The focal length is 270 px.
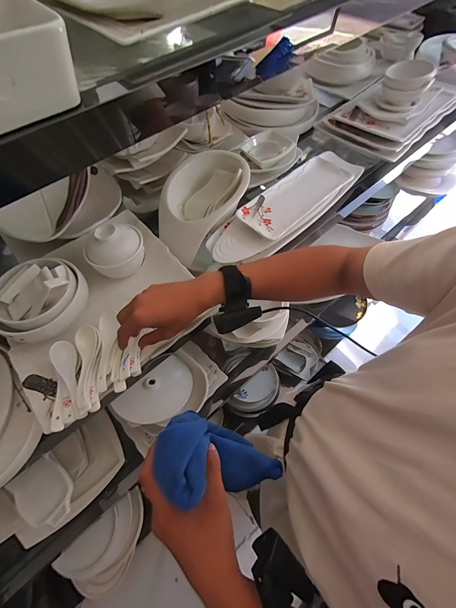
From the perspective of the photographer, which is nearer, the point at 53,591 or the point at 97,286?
the point at 97,286

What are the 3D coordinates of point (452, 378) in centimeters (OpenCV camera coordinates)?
(16.5, 5.4, 19.6)

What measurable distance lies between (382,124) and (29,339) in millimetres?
969

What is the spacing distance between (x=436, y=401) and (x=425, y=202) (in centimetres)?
124.0

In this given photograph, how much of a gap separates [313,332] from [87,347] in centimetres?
111.4

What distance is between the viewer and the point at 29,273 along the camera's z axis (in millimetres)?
443

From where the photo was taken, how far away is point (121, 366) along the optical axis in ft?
1.336

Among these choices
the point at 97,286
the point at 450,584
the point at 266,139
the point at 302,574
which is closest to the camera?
the point at 450,584

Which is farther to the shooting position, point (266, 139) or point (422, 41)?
point (422, 41)

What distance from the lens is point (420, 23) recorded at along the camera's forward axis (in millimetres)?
996

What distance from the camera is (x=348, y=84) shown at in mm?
949

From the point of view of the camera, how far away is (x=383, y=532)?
19.5 centimetres

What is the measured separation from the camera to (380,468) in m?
0.224

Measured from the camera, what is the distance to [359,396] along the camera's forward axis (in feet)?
0.966

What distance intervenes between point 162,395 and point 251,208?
1.668 ft

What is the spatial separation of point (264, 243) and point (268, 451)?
383mm

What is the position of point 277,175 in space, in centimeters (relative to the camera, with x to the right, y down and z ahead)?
(13.3, -34.5, 71.4)

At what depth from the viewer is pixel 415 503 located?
0.185 m

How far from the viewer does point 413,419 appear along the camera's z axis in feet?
0.697

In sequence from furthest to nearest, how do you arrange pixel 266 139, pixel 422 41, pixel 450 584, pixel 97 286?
pixel 422 41 > pixel 266 139 > pixel 97 286 > pixel 450 584

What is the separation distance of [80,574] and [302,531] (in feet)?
3.484

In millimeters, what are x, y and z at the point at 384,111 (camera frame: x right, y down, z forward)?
(436, -537, 742)

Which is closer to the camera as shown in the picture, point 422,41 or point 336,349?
point 422,41
